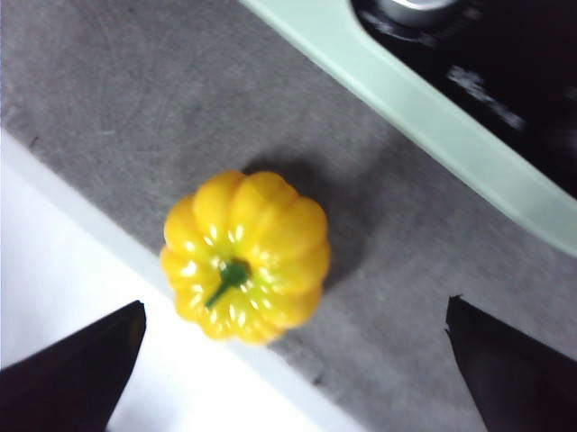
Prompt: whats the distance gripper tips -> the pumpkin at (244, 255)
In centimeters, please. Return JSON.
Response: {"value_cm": 6.0}

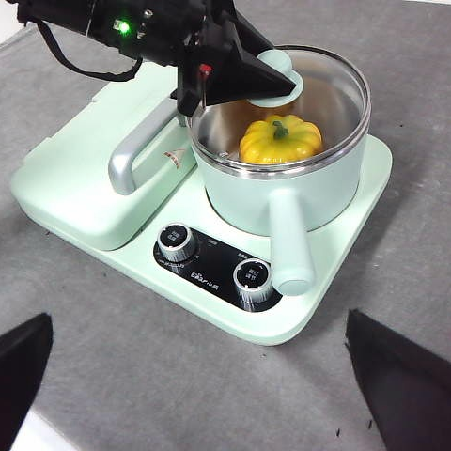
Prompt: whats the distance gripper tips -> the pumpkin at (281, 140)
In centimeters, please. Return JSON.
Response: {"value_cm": 30.5}

